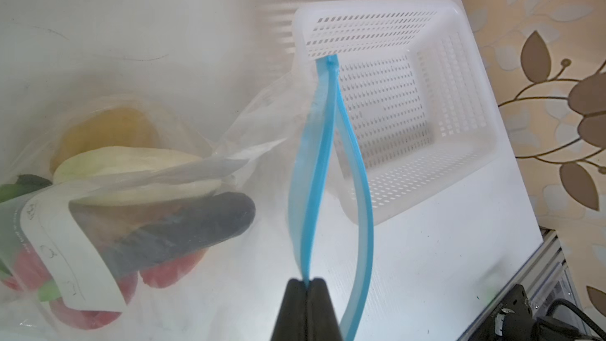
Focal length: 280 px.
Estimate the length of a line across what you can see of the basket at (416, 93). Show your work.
True size: about 27.2 cm
Edge pixels: (361, 0), (451, 184)
Size in pixels = sqrt((451 - 361)^2 + (184 - 0)^2) = 205 px
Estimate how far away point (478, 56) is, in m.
0.490
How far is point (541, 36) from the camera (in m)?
0.627
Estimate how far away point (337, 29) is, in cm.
39.6
